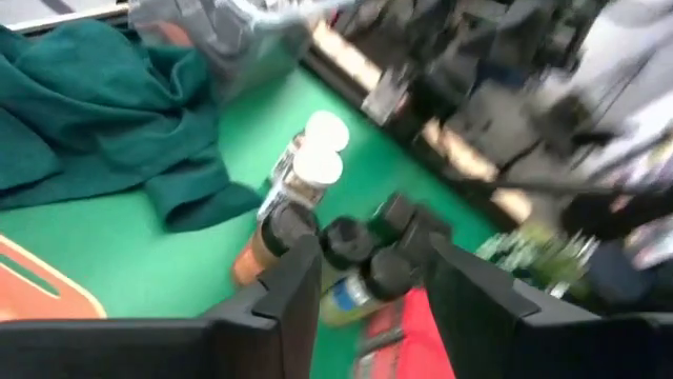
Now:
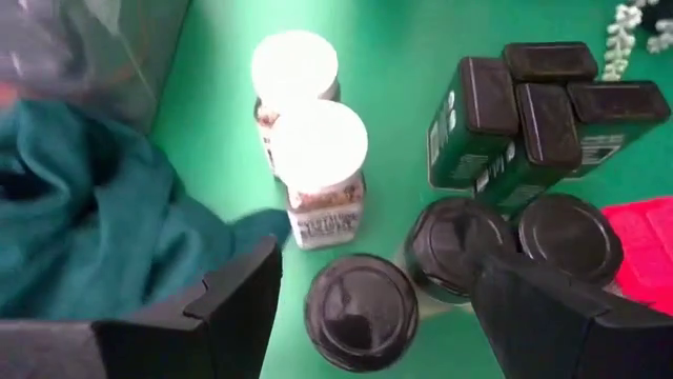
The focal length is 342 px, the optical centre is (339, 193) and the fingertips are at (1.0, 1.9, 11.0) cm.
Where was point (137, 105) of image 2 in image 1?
[229, 91]
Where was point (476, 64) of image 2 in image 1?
[400, 197]
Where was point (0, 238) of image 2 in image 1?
[140, 89]
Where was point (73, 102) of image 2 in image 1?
[210, 67]
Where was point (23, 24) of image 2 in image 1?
[238, 30]
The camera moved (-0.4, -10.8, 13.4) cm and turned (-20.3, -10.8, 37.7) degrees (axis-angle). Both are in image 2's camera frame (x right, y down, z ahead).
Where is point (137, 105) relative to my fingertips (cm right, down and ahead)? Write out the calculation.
Same point in image 1: (229, 91)
Lens distortion: small
Without the rotation = (229, 91) rotated by (20.3, 10.8, -37.7) degrees = (201, 41)
Disparity in x = 201 − 137 = 64 px
Pixels from centre = 201 − 339 = -138 px
Depth = (focal length × move right − pixels from centre × move ahead) ÷ disparity = (342 × (-0.4) − (-138) × 13.4) ÷ 64 = (-136.8 − (-1849.2)) ÷ 64 = 1712.4 ÷ 64 = 26.8 cm
Right of the camera ≈ -16.1 cm
Down from the camera ≈ -6.9 cm
From the fingertips = (right, down, depth) − fingertips = (-16.1, -6.9, 26.8) − (1.0, 1.9, 11.0) = (-17.1, -8.8, 15.8) cm
If I closed now, would that point be between the fingertips? no
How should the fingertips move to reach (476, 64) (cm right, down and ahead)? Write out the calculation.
Same point in image 1: (400, 197)
Lens distortion: small
Without the rotation = (400, 197) rotated by (20.3, 10.8, -37.7) degrees = (419, 9)
Disparity in x = 419 − 476 = -57 px
Pixels from centre = 419 − 339 = 80 px
Depth = (focal length × move right − pixels from centre × move ahead) ÷ disparity = (342 × (-0.4) − 80 × 13.4) ÷ (-57) = (-136.8 − 1072) ÷ (-57) = -1208.8 ÷ (-57) = 21.2 cm
Right of the camera = (x − centre x) × depth ÷ focal length = (476 − 339) × 21.2 ÷ 342 = 8.5 cm
Down from the camera = (y − centre y) × depth ÷ focal length = (64 − 193) × 21.2 ÷ 342 = -8.0 cm
From the fingertips = (right, down, depth) − fingertips = (8.5, -8.0, 21.2) − (1.0, 1.9, 11.0) = (7.5, -9.9, 10.2) cm
If I closed now, would that point be between the fingertips? no
